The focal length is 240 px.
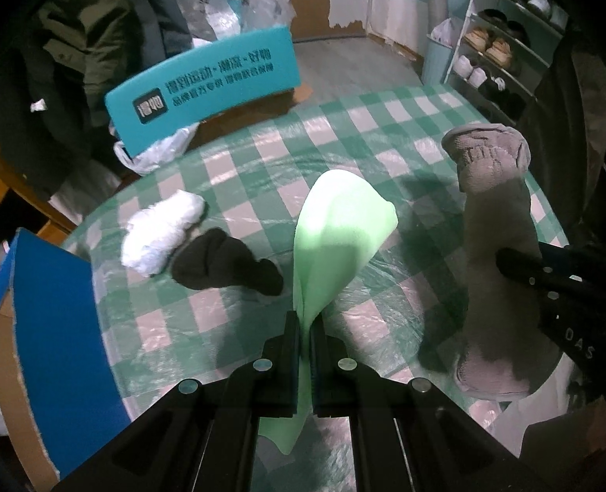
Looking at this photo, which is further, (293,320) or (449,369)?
(449,369)

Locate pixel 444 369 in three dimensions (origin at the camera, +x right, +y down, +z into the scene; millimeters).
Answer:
(129, 110, 168)

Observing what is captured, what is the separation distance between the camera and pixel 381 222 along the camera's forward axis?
14.0 cm

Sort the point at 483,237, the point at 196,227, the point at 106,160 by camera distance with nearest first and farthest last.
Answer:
the point at 483,237, the point at 196,227, the point at 106,160

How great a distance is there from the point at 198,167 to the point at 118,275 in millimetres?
145

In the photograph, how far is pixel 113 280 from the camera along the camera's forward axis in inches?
7.46

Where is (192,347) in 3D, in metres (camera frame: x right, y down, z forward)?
(-0.096, 0.087, 0.179)

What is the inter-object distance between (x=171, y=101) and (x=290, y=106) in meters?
0.259

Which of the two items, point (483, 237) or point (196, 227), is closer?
point (483, 237)

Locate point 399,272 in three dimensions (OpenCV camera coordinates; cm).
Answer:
(9.0, 2.4, 21.0)

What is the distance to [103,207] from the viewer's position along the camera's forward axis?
0.718ft

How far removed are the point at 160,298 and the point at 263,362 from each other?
0.164 metres

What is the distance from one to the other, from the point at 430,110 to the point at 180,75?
392 mm

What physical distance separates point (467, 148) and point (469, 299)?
0.363 ft

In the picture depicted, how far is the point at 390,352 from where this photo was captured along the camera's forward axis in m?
0.181

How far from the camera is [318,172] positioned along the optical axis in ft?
0.802

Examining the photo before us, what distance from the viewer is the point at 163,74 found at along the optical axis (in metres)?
0.262

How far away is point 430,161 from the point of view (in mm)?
252

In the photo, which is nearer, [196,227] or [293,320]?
[293,320]

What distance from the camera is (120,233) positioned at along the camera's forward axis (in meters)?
0.209

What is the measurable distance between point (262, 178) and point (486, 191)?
0.672 ft

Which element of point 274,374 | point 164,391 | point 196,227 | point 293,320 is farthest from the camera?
point 196,227

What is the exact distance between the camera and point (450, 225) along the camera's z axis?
0.225 metres
